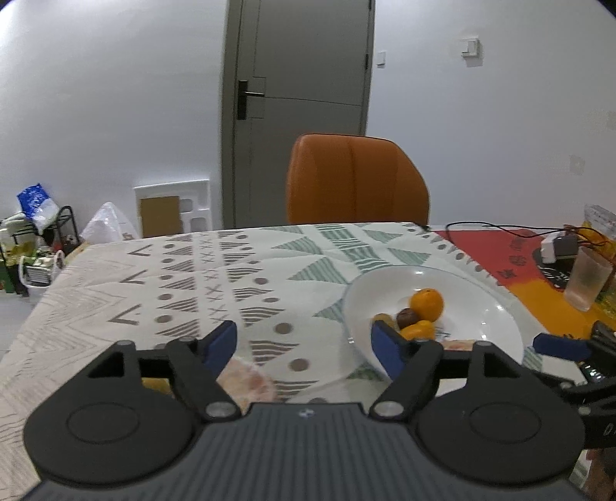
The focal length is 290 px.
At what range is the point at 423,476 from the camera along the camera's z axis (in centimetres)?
3.7

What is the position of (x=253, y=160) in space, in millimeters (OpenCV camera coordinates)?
(-301, -561, 1587)

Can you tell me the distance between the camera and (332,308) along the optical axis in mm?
323

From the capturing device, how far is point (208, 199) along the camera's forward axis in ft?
5.205

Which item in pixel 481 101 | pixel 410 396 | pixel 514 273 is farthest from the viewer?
pixel 481 101

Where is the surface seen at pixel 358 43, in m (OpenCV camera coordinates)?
(0.329, -1.329, 1.395)

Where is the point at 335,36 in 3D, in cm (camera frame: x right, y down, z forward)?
(18.0, -133.0, 134.3)

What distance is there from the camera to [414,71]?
114.0 cm

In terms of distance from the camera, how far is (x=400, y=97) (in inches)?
51.19

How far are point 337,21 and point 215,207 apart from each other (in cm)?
139.4

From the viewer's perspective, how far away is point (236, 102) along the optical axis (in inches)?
55.07

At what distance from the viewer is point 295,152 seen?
0.717 metres

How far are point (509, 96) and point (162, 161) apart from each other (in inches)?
66.79

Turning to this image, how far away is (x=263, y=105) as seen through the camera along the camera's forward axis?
1450 mm

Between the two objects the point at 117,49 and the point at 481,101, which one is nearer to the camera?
the point at 481,101

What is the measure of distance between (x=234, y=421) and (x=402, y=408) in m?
0.039

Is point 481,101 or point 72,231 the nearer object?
point 481,101

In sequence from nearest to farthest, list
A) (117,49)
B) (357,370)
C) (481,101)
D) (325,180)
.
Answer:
(357,370)
(325,180)
(481,101)
(117,49)

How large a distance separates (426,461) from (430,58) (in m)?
1.479

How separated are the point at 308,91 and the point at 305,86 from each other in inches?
1.26

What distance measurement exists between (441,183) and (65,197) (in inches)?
82.84

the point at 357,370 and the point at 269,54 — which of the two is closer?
the point at 357,370

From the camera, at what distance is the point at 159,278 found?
35.6 centimetres
